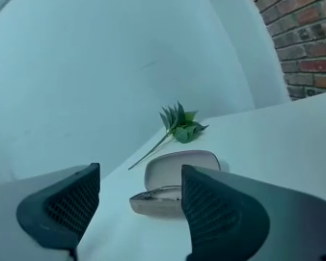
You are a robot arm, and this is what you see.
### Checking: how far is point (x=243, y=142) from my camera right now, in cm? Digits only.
36.2

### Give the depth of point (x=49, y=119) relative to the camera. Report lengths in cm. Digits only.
79.4

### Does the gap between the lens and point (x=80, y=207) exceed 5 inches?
nope

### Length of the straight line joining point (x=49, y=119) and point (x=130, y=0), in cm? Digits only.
90.9

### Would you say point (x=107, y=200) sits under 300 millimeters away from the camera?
nope

